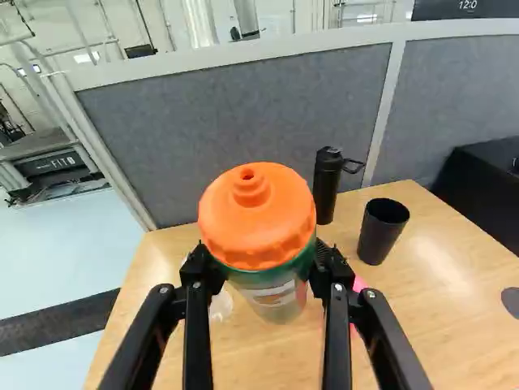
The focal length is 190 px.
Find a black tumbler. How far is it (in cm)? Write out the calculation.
Position in the image: (370, 249)
Endpoints: (360, 259), (393, 201)
Span in the image = √((393 - 360)² + (259 - 201)²) = 67 px
Physical span ≈ 17.1 cm
Distance = focal length × physical span / span in the image = 190 × 17.1 / 67 = 48.5 cm
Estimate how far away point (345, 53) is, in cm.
50.4
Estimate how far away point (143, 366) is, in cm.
8.4
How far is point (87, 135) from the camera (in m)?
0.478
